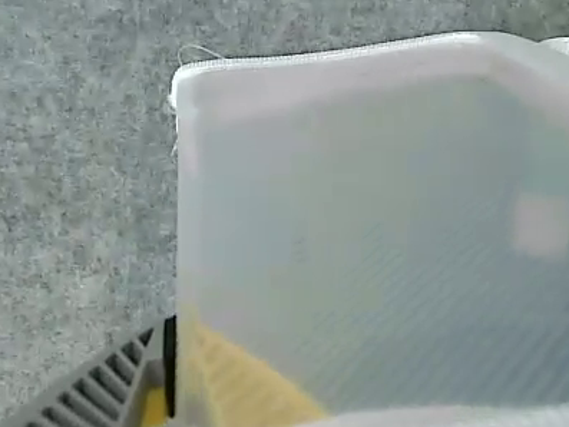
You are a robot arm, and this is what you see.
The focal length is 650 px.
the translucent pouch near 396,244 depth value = 20 centimetres.
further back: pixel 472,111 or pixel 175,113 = Pixel 175,113.
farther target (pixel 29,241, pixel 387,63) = Pixel 29,241.
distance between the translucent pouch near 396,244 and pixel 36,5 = 17 centimetres.
